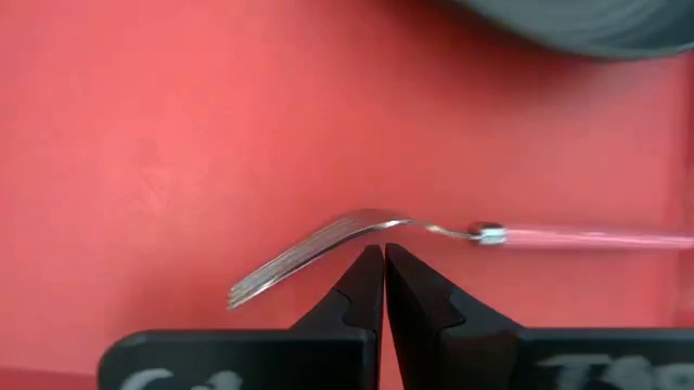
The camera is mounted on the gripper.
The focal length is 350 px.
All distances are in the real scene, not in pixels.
The distance of pixel (489, 287) from pixel (156, 135) is about 6 inches.
Of pixel (156, 135) and pixel (553, 127), the one sitting further away is pixel (553, 127).
The distance between the lens and pixel (282, 302) is 5 inches.
Seen from the camera, of pixel (15, 284) and pixel (626, 39) the further one is pixel (626, 39).
